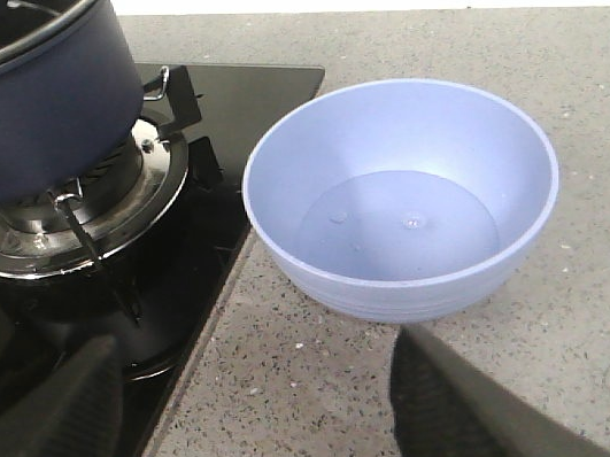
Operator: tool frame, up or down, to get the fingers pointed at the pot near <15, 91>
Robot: Up.
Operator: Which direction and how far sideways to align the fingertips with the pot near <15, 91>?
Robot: 11.8 centimeters left.
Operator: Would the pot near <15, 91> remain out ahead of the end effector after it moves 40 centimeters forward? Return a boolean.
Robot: False
